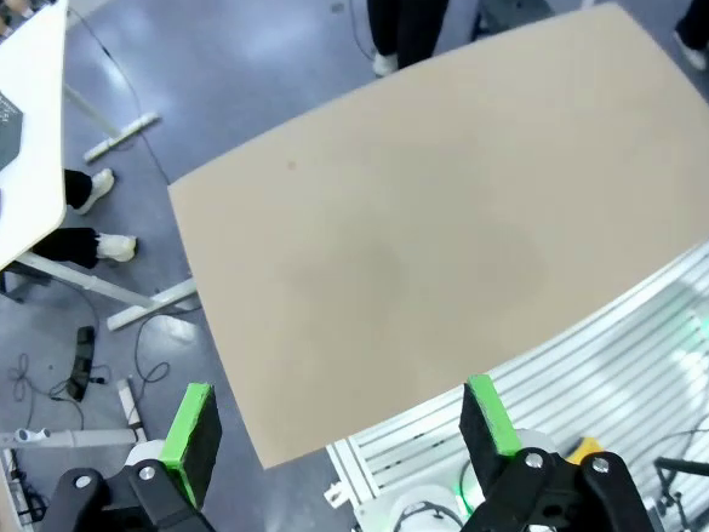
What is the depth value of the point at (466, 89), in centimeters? Estimated at 82.5 centimeters.
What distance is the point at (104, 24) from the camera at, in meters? I'd say 2.473 meters.
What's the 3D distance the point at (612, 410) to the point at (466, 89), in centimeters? About 70.9 centimeters apart.
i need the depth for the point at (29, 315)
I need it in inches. Its depth is about 73.9 inches.
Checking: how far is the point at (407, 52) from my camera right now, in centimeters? That's 151.0 centimeters.
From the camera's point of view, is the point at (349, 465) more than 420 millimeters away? Yes.
